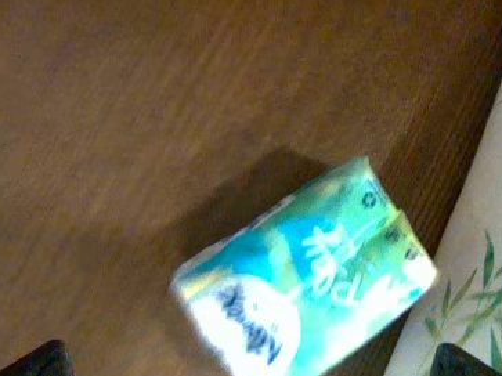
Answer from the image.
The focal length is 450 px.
What width must the gripper clear to close on the teal packet? No need to be exact.
5 cm
Please estimate the real-world length of the teal packet, taking its longest visible dimension. No need to be exact.
8 cm
